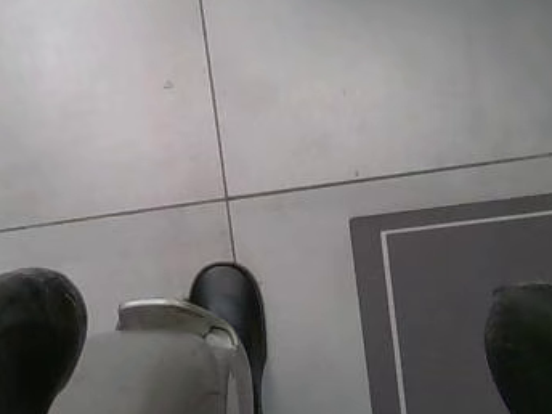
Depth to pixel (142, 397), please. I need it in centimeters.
It's roughly 17.3 cm from the lens.
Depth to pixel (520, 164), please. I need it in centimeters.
It's roughly 61.3 cm from the lens.
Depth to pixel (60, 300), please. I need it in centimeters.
It's roughly 9.3 cm from the lens.
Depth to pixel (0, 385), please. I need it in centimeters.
It's roughly 7.1 cm from the lens.
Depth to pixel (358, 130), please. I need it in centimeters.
It's roughly 61.0 cm from the lens.
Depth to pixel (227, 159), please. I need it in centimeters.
It's roughly 60.8 cm from the lens.
